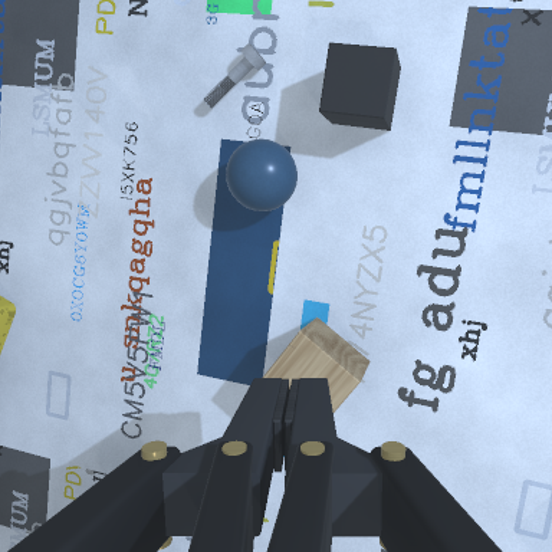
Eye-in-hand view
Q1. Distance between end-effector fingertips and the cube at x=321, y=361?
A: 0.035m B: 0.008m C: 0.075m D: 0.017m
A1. A: 0.035m

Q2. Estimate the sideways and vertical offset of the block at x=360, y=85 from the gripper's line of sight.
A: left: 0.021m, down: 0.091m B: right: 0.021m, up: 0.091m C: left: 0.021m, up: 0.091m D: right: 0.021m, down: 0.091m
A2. B: right: 0.021m, up: 0.091m

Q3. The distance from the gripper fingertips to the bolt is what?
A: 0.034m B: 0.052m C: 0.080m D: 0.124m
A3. D: 0.124m

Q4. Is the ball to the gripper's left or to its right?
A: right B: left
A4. B: left

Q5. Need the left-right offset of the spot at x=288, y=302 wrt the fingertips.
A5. Left: 0.006m.

